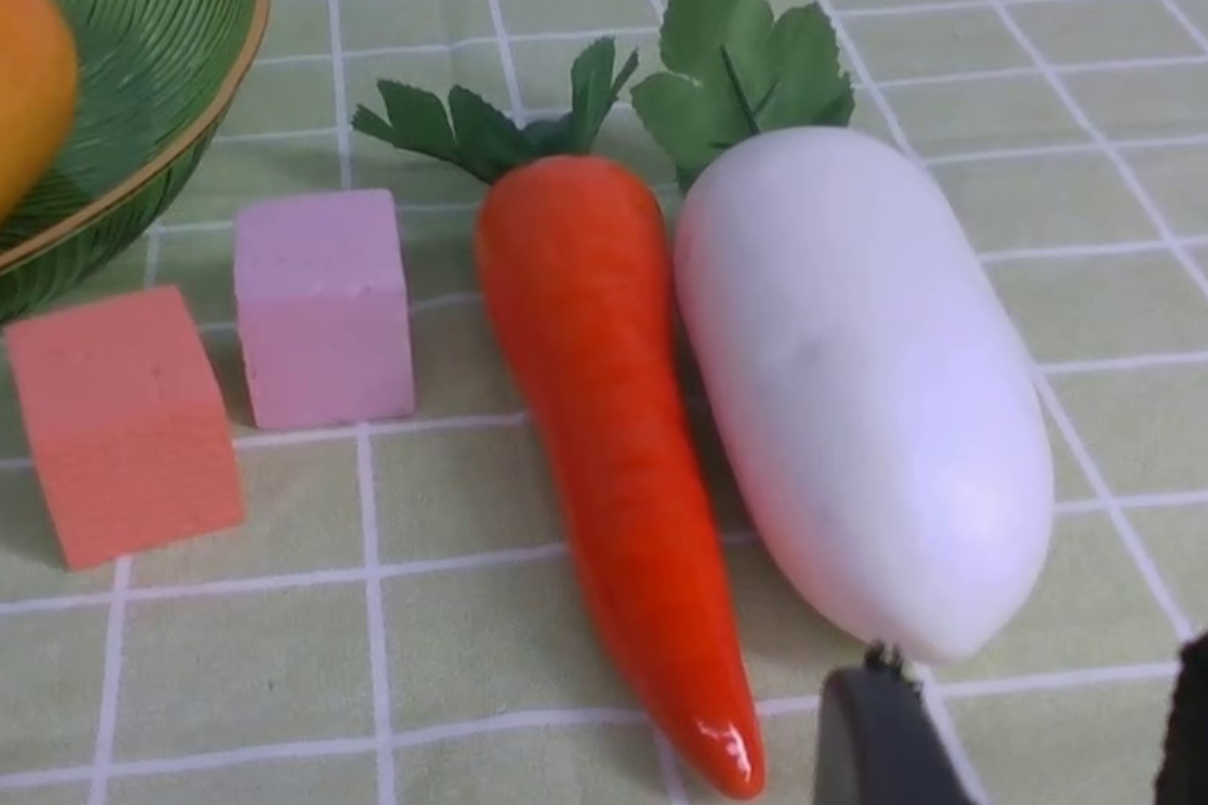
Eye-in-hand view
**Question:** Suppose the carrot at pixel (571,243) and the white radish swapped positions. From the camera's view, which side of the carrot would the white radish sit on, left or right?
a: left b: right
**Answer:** a: left

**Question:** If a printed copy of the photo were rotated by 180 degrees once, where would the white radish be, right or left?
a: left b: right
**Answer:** a: left

